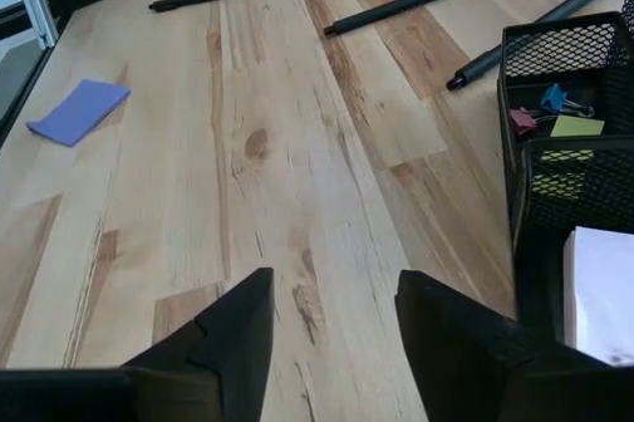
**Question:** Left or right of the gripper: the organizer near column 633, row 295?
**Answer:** right

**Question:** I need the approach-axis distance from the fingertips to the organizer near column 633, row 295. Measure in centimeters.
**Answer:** 2.1 cm

